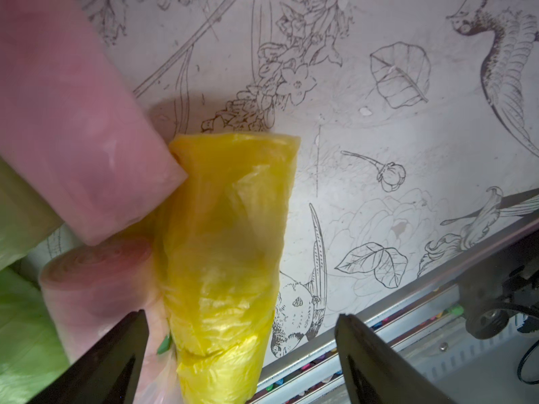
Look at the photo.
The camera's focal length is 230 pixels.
| the yellow roll at (227, 228) approach depth from fingertips | 1.9 centimetres |
| left-right and up-down from the tool axis to the pink roll at (52, 122) | 6.3 centimetres left, 7.5 centimetres up |
| the yellow roll at (227, 228) sideways correction | 0.7 centimetres left |
